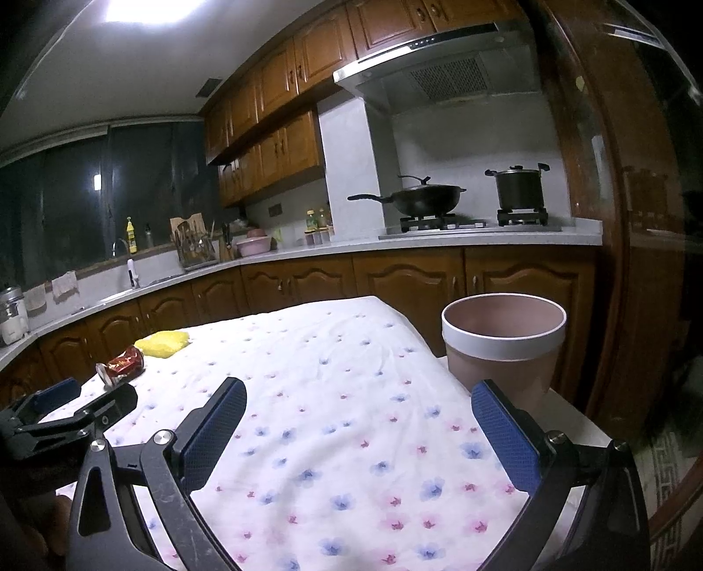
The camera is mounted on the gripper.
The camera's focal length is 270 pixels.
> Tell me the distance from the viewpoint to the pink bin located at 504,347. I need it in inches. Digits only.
11.5
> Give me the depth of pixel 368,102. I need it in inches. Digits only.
45.3
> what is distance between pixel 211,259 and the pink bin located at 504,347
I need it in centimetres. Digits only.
203.3
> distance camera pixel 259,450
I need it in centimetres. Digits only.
20.3
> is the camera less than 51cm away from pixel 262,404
Yes.
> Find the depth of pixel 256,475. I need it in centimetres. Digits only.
17.3
